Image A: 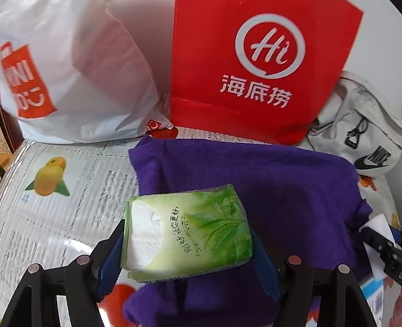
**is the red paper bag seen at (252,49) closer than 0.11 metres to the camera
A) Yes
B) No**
B

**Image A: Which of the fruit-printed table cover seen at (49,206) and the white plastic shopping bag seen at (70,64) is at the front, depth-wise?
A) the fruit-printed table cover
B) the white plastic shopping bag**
B

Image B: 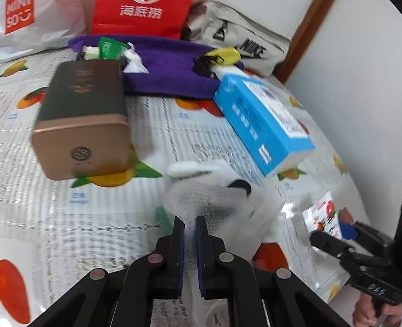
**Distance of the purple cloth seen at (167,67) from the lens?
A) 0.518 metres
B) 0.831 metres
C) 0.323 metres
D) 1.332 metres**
C

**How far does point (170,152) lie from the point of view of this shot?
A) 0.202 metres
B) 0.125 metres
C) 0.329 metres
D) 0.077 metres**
A

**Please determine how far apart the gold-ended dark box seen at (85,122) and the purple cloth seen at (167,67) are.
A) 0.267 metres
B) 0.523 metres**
A

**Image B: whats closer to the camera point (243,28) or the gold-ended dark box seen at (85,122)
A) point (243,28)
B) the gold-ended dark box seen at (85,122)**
B

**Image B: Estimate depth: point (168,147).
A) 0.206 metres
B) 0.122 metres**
A

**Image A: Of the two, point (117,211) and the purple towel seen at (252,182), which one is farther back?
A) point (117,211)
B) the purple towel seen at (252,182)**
B

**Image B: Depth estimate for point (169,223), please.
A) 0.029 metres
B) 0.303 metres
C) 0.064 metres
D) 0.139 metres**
D

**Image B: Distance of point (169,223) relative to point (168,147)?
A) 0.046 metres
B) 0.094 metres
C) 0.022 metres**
B

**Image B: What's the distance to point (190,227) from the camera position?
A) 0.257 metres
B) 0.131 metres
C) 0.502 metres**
B

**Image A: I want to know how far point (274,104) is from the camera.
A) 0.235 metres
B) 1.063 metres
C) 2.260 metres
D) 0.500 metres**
A

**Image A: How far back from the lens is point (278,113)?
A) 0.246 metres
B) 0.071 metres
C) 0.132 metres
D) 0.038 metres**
A

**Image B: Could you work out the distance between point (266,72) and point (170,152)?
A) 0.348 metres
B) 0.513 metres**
B

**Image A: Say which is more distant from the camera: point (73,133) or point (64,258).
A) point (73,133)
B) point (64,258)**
A

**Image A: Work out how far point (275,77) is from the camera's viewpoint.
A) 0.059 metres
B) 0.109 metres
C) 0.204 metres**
C

